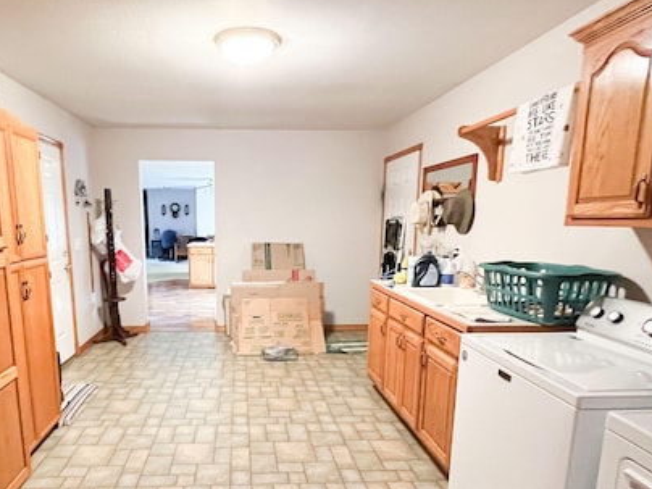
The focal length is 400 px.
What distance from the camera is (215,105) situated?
3.75m

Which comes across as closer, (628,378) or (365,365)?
(628,378)

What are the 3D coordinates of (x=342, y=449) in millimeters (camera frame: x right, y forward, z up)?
(86, 2408, -1277)

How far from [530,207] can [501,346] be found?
1202 millimetres

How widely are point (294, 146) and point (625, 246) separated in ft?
11.4

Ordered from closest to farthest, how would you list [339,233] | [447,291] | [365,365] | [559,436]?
[559,436] → [447,291] → [365,365] → [339,233]

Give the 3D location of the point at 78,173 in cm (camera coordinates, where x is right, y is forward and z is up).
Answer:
(-265, 394, 75)

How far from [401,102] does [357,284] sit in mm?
2152

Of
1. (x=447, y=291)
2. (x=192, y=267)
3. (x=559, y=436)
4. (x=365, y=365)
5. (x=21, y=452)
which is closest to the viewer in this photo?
(x=559, y=436)

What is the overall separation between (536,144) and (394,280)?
1405 millimetres

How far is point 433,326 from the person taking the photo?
235cm

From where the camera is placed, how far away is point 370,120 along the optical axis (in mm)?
4597

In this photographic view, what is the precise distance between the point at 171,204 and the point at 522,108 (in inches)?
438

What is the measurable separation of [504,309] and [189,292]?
19.4 feet

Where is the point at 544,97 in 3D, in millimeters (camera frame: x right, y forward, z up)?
(1083, 2435, 732)

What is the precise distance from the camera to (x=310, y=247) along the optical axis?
498cm

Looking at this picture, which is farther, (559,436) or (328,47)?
(328,47)

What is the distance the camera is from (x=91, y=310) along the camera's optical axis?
411 centimetres

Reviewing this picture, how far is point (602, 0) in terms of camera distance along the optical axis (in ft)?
7.39

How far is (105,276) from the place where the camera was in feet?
14.3

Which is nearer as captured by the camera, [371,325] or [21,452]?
[21,452]

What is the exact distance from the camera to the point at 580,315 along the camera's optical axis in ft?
6.64

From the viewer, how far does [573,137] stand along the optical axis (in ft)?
7.22
